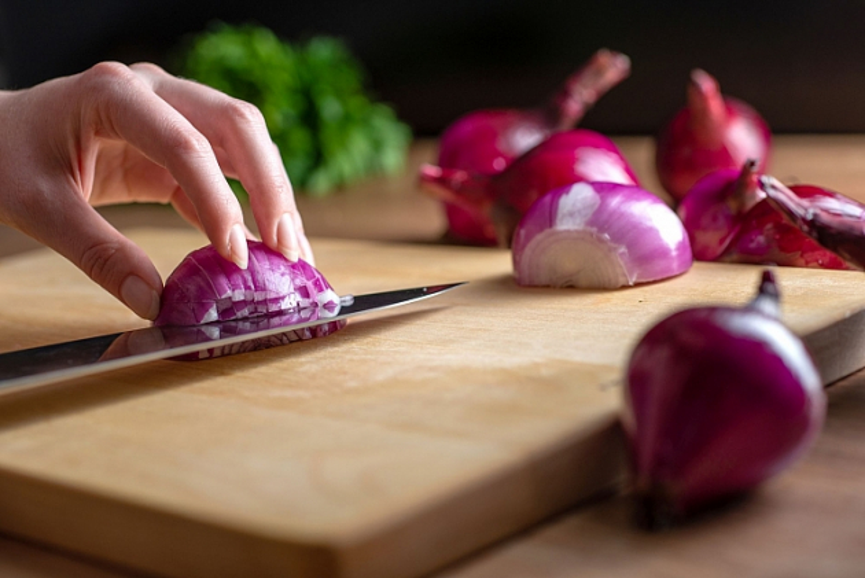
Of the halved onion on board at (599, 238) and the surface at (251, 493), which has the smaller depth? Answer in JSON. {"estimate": "surface at (251, 493)"}
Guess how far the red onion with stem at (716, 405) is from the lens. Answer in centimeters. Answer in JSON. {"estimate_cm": 42.0}
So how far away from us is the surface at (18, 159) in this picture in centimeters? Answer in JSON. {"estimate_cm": 58.5}
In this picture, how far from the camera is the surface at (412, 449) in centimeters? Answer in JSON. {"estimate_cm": 44.8}
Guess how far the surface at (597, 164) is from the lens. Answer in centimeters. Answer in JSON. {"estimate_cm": 69.8}
